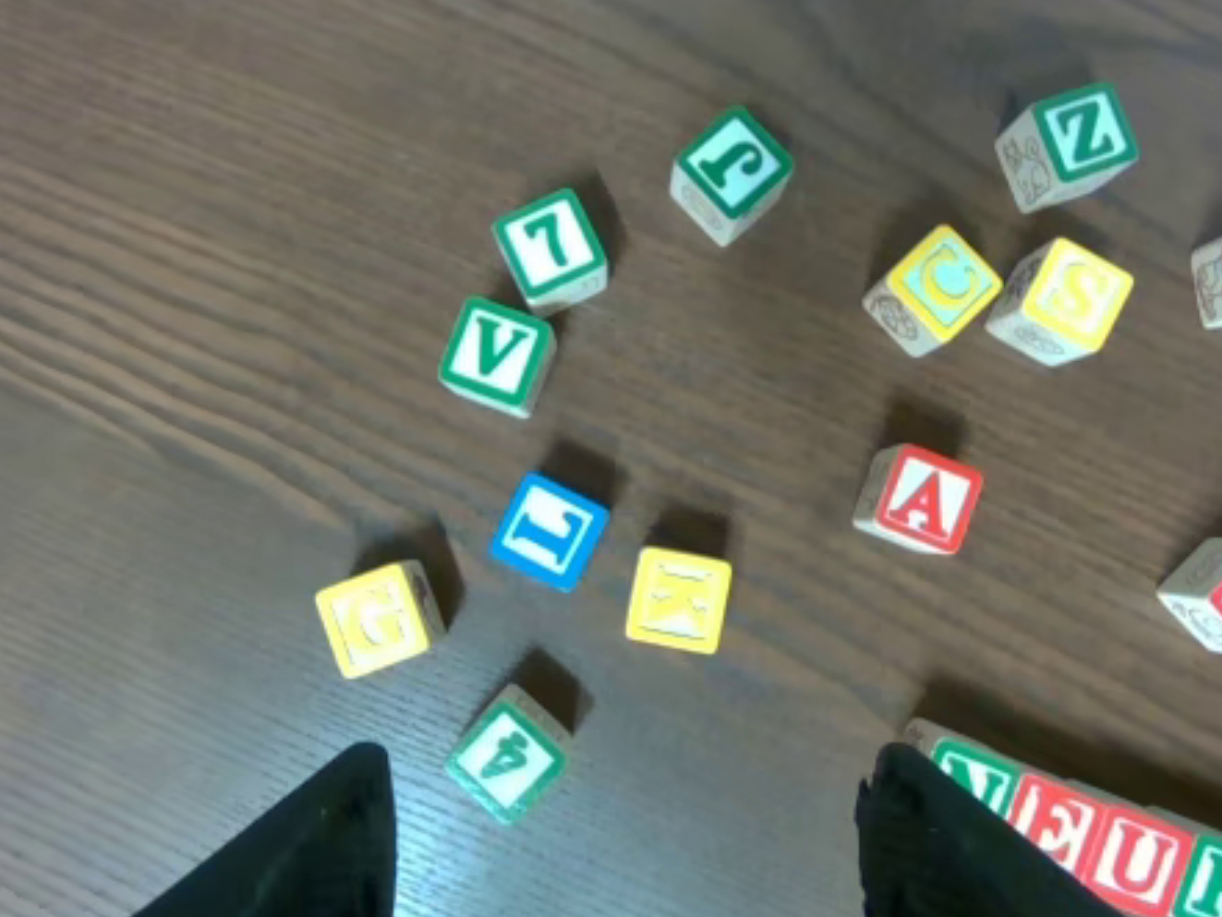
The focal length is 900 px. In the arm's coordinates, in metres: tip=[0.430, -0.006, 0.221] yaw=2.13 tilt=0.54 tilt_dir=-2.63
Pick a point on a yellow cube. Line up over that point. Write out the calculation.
Yellow cube: pixel (674, 605)
Going straight down, the gripper lands at: (598, 622)
Error right in the picture ≈ 0.024 m
Error up in the picture ≈ 0.008 m
Picture right, in the arm's axes = (cos(yaw), sin(yaw)) = (cos(2.13), sin(2.13)) = (-0.531, 0.848)
Picture up, in the arm's axes = (-sin(yaw), cos(yaw)) = (-0.848, -0.531)
Move = error right * picture right + error up * picture up = 0.024 * (-0.531, 0.848) + 0.008 * (-0.848, -0.531) = (-0.020, 0.016) m
New position = tip + move = (0.430, -0.006) + (-0.020, 0.016) = (0.410, 0.010) m
Length of the move = sqrt((-0.020)^2 + 0.016^2) = 0.026 m
Lined up before moving (within 0.02 m)? 0.026 >= 0.02, so no
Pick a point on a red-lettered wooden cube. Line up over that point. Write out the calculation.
Red-lettered wooden cube: pixel (921, 491)
Going straight down, the gripper lands at: (598, 622)
Error right in the picture ≈ 0.105 m
Error up in the picture ≈ 0.046 m
Picture right, in the arm's axes = (cos(yaw), sin(yaw)) = (cos(2.13), sin(2.13)) = (-0.531, 0.848)
Picture up, in the arm's axes = (-sin(yaw), cos(yaw)) = (-0.848, -0.531)
Move = error right * picture right + error up * picture up = 0.105 * (-0.531, 0.848) + 0.046 * (-0.848, -0.531) = (-0.095, 0.065) m
New position = tip + move = (0.430, -0.006) + (-0.095, 0.065) = (0.335, 0.059) m
Length of the move = sqrt((-0.095)^2 + 0.065^2) = 0.115 m
Lined up before moving (within 0.02 m)? 0.115 >= 0.02, so no
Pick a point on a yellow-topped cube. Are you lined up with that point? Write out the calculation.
Yellow-topped cube: pixel (937, 286)
Going straight down, the gripper lands at: (598, 622)
Error right in the picture ≈ 0.112 m
Error up in the picture ≈ 0.114 m
Picture right, in the arm's axes = (cos(yaw), sin(yaw)) = (cos(2.13), sin(2.13)) = (-0.531, 0.848)
Picture up, in the arm's axes = (-sin(yaw), cos(yaw)) = (-0.848, -0.531)
Move = error right * picture right + error up * picture up = 0.112 * (-0.531, 0.848) + 0.114 * (-0.848, -0.531) = (-0.156, 0.034) m
New position = tip + move = (0.430, -0.006) + (-0.156, 0.034) = (0.274, 0.028) m
Length of the move = sqrt((-0.156)^2 + 0.034^2) = 0.160 m
Lined up (within 0.02 m)? 0.160 >= 0.02, so no
